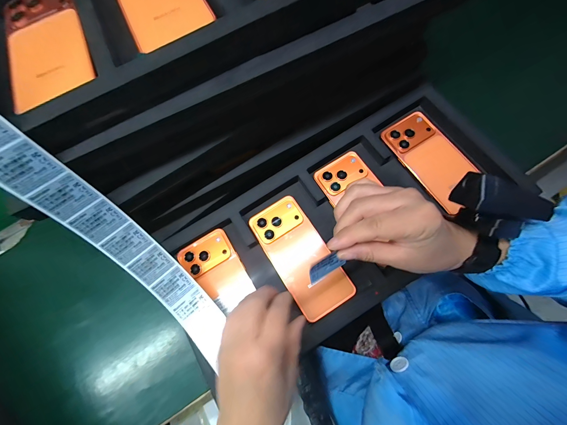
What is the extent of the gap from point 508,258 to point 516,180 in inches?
7.06

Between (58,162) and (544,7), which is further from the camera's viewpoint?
(544,7)

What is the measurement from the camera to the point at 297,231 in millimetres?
341

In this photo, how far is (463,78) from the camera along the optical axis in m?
0.68

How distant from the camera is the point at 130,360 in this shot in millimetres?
333

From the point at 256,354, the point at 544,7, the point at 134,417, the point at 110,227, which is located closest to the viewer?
the point at 256,354

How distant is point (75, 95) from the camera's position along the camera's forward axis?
0.657 ft

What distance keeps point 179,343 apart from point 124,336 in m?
0.08

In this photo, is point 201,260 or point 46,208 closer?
point 46,208

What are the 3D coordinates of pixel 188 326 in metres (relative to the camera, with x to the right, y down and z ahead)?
(-0.115, 0.138, 0.295)

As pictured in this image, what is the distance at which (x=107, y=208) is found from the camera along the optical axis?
9.99 inches

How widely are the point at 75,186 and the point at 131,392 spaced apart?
0.28 meters

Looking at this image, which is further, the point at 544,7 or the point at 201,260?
the point at 544,7

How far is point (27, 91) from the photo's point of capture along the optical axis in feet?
0.71

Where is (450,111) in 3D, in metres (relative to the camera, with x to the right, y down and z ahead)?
(0.244, -0.148, 0.355)

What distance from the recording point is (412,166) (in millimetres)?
350

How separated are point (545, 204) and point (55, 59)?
445 millimetres

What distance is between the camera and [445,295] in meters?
0.37

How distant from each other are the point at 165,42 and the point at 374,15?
189 millimetres

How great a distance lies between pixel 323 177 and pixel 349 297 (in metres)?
0.17

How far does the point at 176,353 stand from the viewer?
0.33 m

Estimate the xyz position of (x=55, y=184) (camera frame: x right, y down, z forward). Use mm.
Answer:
(-204, -25, 218)

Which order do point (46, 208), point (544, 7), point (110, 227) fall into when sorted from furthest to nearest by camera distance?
point (544, 7), point (110, 227), point (46, 208)
